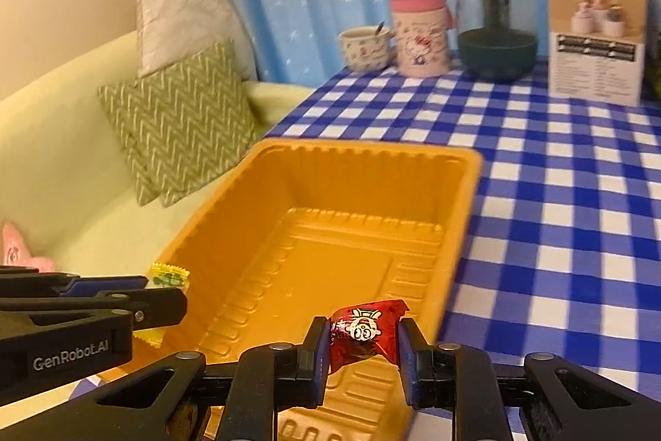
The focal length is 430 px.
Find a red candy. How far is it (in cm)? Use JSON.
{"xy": [362, 332], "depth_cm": 13.4}
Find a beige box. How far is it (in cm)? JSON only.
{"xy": [597, 2], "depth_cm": 41.3}
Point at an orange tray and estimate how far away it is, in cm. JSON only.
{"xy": [315, 227], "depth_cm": 39.0}
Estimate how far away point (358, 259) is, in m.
0.352
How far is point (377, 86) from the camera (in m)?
0.621
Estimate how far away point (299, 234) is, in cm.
38.6
